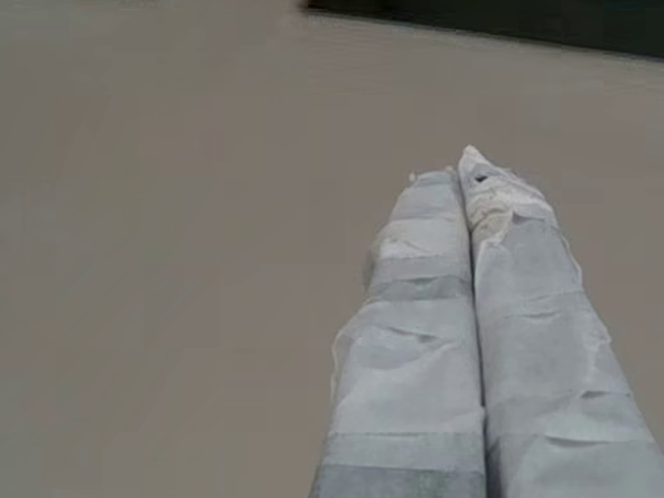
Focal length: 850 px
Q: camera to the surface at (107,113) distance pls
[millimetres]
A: Somewhere near 392 millimetres.
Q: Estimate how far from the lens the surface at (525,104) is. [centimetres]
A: I'd estimate 36.9 centimetres.
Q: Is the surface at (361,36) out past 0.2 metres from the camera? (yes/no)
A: Yes
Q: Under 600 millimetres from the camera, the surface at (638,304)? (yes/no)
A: Yes
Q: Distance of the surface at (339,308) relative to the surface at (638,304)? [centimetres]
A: About 11.1 centimetres.
